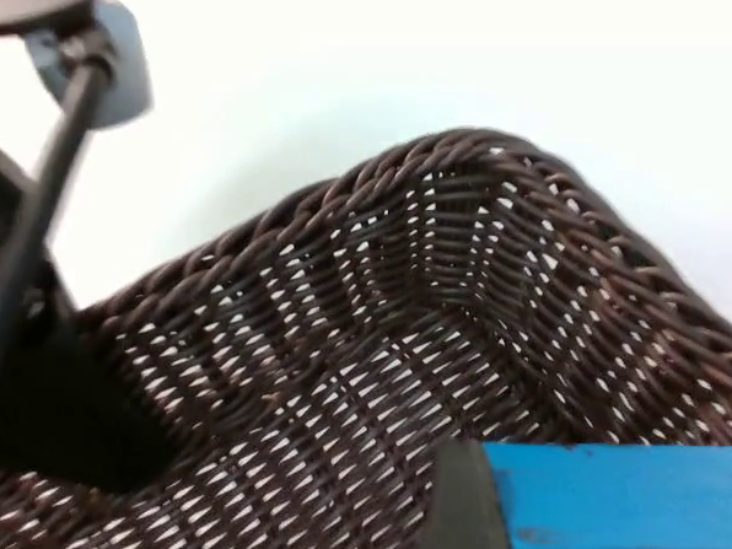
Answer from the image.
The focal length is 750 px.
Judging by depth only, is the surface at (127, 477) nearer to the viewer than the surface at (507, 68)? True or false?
true

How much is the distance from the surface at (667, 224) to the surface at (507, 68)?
about 16.1cm

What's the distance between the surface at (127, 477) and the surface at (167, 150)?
about 29.5cm

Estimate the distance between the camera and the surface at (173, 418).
about 28.2cm

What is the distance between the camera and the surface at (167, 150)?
about 50.4cm

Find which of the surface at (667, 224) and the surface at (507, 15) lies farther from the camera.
the surface at (507, 15)

